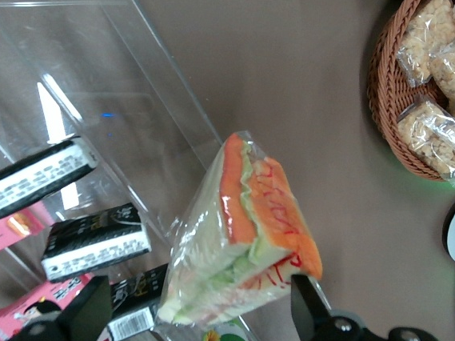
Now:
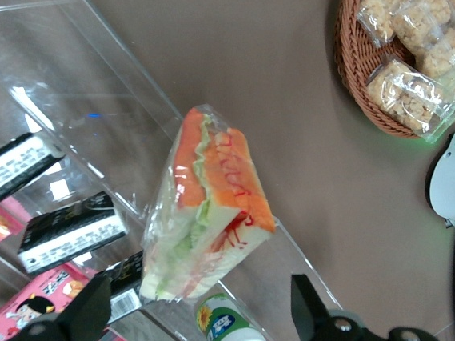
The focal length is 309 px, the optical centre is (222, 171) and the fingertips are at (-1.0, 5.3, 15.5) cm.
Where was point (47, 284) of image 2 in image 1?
[59, 289]
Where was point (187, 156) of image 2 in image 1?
[233, 186]
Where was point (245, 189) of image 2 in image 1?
[293, 227]
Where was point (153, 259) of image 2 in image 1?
[183, 286]
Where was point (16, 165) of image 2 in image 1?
[53, 171]
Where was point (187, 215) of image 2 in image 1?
[237, 251]
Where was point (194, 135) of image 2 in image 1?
[236, 163]
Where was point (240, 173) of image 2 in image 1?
[285, 208]
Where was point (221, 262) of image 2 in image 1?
[256, 297]
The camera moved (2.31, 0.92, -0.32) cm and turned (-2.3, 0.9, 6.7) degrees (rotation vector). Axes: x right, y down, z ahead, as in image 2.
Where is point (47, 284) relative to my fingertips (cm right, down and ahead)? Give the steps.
In image 1: (59, 289)
Lens distortion: small
Corrected for the turn = (59, 289) rotated by (2.3, -0.9, -6.7) degrees = (69, 294)
Disparity in x = 69 − 47 = 22 px
Pixels from centre = 69 − 222 = -153 px
Depth = (focal length × move right − pixels from centre × move ahead) / disparity = (309 × 2.31 − (-153) × (-0.32)) / 22 = (713.79 − 48.96) / 22 = 664.83 / 22 = 30.2 cm
Right of the camera ≈ -17.3 cm
Down from the camera ≈ 11.2 cm
From the fingertips = (right, down, depth) − fingertips = (-17.3, 11.2, 30.2) − (-1.0, 5.3, 15.5) = (-16.3, 5.9, 14.7) cm
Between the fingers? no
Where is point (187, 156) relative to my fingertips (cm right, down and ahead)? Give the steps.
In image 1: (233, 186)
Lens distortion: small
Corrected for the turn = (233, 186) rotated by (2.3, -0.9, -6.7) degrees = (229, 173)
Disparity in x = 229 − 187 = 42 px
Pixels from centre = 229 − 222 = 7 px
Depth = (focal length × move right − pixels from centre × move ahead) / disparity = (309 × 2.31 − 7 × (-0.32)) / 42 = (713.79 − (-2.24)) / 42 = 716.03 / 42 = 17.0 cm
Right of the camera = (x − centre x) × depth / focal length = (187 − 222) × 17.0 / 309 = -1.9 cm
Down from the camera = (y − centre y) × depth / focal length = (156 − 171) × 17.0 / 309 = -0.8 cm
From the fingertips = (right, down, depth) − fingertips = (-1.9, -0.8, 17.0) − (-1.0, 5.3, 15.5) = (-0.9, -6.1, 1.5) cm
Between the fingers? no
